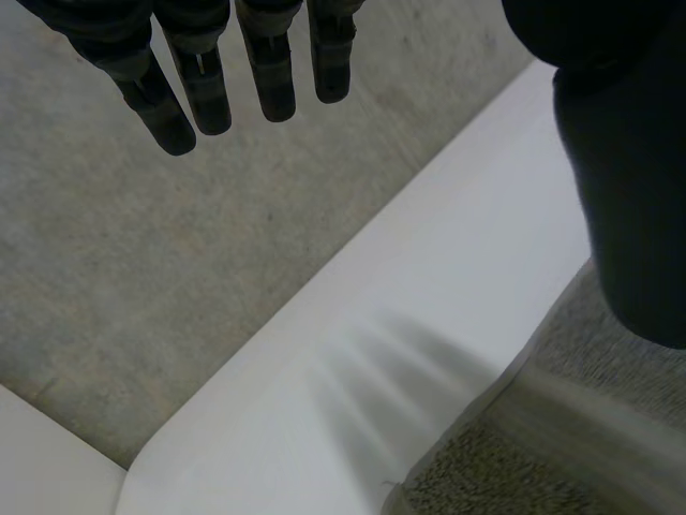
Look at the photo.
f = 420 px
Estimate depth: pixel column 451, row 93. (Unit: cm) It's 60.6 cm away.
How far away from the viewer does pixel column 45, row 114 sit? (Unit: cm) About 45.6 cm.
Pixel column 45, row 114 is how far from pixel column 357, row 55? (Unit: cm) Around 37.6 cm, point to point.
